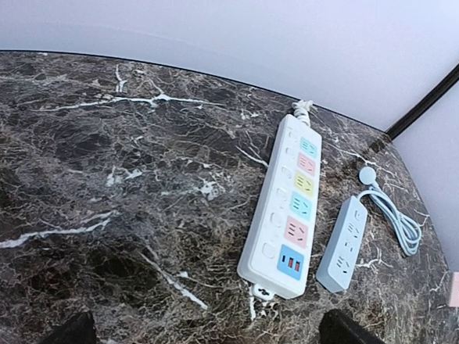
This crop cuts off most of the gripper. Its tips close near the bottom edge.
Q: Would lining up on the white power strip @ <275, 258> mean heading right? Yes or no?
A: yes
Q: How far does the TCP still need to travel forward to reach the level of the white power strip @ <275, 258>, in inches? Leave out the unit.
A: 6.3
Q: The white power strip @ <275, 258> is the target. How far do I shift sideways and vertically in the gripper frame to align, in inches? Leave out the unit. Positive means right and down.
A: 2.8, 3.7
